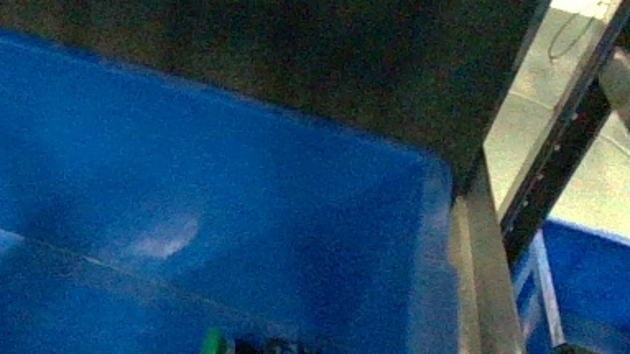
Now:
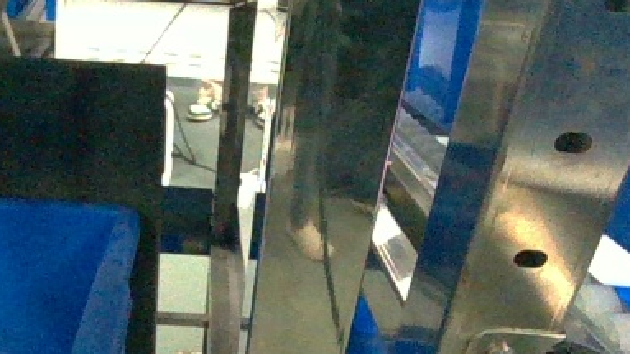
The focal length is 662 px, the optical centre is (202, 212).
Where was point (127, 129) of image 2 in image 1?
[466, 53]
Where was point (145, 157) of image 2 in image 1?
[478, 93]
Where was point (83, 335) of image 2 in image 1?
[409, 329]
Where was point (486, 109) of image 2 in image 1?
out of view
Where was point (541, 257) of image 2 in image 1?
out of view
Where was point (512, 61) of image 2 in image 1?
out of view
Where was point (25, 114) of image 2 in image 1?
[340, 9]
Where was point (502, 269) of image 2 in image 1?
out of view
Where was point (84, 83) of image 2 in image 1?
out of view
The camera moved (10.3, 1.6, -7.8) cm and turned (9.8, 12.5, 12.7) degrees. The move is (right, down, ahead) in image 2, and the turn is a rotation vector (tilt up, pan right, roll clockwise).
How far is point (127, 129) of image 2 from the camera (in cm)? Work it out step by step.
Match in image 1: (466, 53)
Lens distortion: small
With the camera's turn undone = (466, 53) rotated by (-9.8, -12.5, -12.7) degrees = (280, 140)
Parallax in x = 280 - 127 = 153 px
Pixels from centre = 280 - 202 = 78 px
Depth = (focal length × move right - pixels from centre × move ahead) / parallax = (662 × 10.3 - 78 × (-7.8)) / 153 = (6818.6 - (-608.4)) / 153 = 7427 / 153 = 48.5 cm
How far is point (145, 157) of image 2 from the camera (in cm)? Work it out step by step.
Match in image 1: (478, 93)
Lens distortion: small
With the camera's turn undone = (478, 93) rotated by (-9.8, -12.5, -12.7) degrees = (300, 173)
Parallax in x = 300 - 145 = 155 px
Pixels from centre = 300 - 202 = 98 px
Depth = (focal length × move right - pixels from centre × move ahead) / parallax = (662 × 10.3 - 98 × (-7.8)) / 155 = (6818.6 - (-764.4)) / 155 = 7583 / 155 = 48.9 cm
